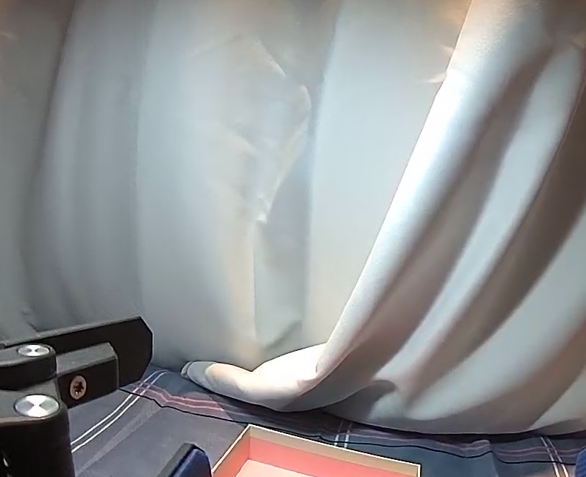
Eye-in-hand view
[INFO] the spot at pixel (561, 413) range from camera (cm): 51
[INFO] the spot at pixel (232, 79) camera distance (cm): 55
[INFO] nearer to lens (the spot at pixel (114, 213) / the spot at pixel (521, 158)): spot at pixel (521, 158)
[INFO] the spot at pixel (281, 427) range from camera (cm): 57
